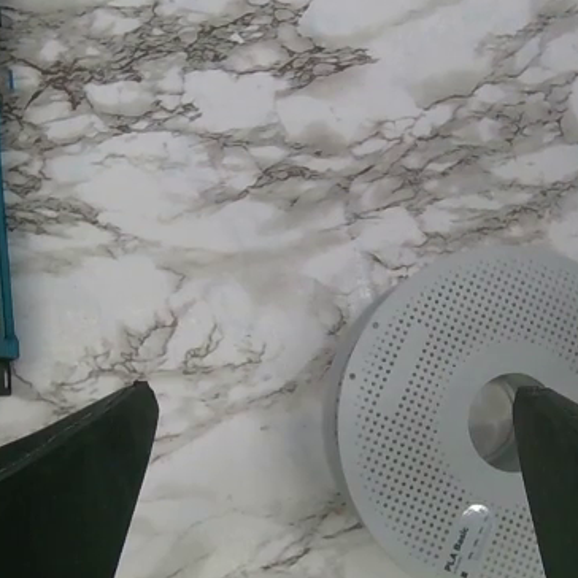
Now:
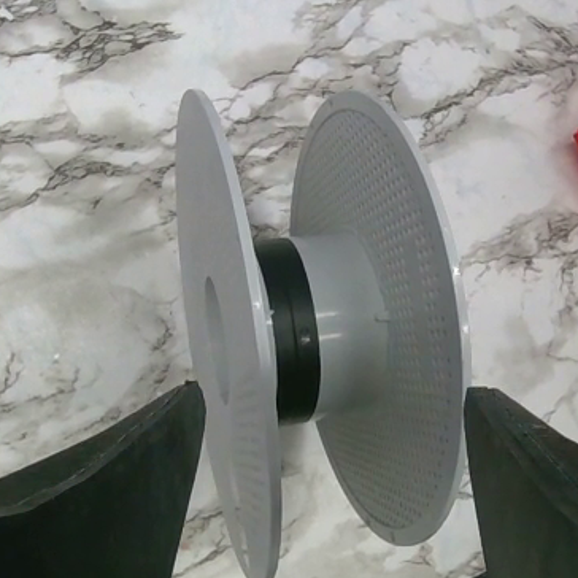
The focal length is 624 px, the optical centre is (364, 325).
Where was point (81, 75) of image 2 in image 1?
[292, 91]
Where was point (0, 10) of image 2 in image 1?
[234, 35]
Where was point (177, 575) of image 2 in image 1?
[327, 537]
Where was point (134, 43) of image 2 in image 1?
[337, 65]
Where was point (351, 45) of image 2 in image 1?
[527, 73]
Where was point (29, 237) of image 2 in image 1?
[237, 227]
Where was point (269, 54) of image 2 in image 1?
[452, 79]
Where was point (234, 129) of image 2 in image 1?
[415, 144]
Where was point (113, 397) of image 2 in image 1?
[291, 372]
